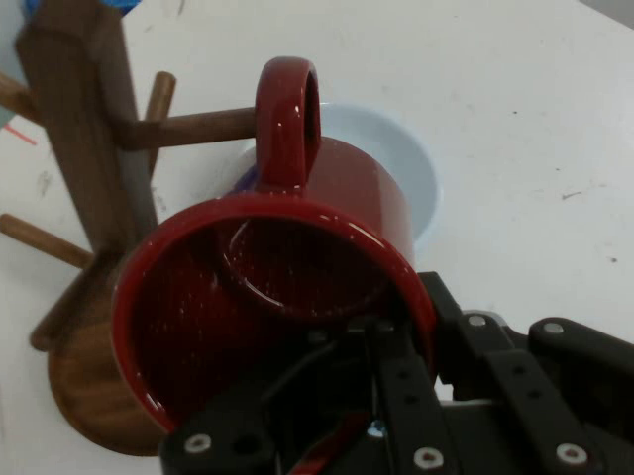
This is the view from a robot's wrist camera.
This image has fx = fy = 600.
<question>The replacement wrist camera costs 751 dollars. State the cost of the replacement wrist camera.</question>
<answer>The replacement wrist camera costs 751 dollars.</answer>
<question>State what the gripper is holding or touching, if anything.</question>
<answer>The gripper has its fingers at the rim of a red mug.</answer>
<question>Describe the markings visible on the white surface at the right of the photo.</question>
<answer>Small dark specks and scuffs</answer>
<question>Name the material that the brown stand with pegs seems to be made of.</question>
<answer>Wood</answer>
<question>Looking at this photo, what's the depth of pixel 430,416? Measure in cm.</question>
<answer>10.5 centimeters</answer>
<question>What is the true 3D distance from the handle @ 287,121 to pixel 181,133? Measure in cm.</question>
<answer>5.4 centimeters</answer>
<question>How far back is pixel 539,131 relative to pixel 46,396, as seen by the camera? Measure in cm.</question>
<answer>22.1 centimeters</answer>
